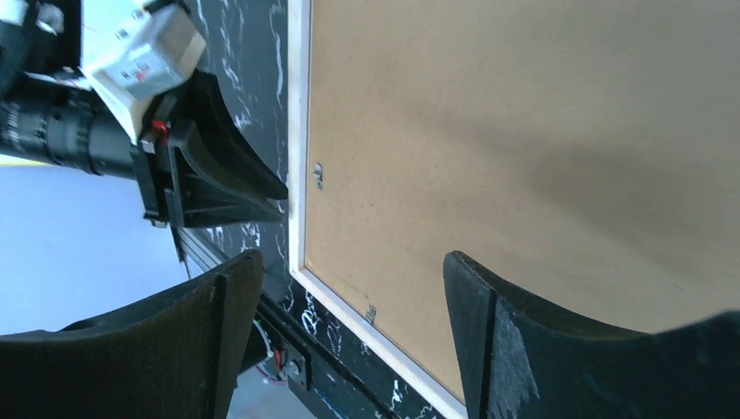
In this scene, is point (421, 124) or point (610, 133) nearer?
point (610, 133)

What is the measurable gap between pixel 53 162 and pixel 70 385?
0.884 ft

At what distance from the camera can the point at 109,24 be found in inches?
7.99

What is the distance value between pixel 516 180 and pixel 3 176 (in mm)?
667

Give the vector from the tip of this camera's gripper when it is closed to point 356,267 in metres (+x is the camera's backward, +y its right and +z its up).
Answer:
(-0.170, -0.004, -0.028)

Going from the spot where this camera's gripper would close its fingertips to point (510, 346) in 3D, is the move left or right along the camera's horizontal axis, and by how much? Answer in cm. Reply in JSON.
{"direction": "right", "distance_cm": 3.8}

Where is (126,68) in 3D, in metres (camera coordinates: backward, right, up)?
(-0.197, -0.129, 0.076)

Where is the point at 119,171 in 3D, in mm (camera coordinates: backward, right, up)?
(-260, -174, 29)

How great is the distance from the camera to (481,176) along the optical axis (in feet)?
0.696

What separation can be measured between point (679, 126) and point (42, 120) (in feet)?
1.116

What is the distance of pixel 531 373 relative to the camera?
7.1 centimetres

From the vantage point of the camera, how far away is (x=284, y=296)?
46.1cm

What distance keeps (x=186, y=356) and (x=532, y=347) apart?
0.075m

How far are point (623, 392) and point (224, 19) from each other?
1.334ft

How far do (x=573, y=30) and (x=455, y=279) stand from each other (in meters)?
0.118

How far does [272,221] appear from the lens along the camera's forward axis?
0.323 meters

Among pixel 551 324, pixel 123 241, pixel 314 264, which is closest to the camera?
pixel 551 324

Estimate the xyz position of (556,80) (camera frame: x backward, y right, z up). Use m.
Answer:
(-0.169, 0.083, 0.060)

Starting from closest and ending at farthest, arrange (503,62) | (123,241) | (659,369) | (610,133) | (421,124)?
(659,369) < (610,133) < (503,62) < (421,124) < (123,241)

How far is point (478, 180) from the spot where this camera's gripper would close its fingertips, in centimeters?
10.1

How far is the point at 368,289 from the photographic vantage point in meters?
0.317

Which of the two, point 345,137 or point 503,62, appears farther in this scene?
point 345,137

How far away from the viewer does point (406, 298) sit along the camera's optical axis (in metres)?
0.288

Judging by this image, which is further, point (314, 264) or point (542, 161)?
point (314, 264)

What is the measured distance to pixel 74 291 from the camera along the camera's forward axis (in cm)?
63.5

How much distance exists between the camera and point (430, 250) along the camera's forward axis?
0.843 ft

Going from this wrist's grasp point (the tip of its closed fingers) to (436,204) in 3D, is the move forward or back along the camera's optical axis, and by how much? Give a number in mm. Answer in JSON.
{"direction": "forward", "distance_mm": 91}
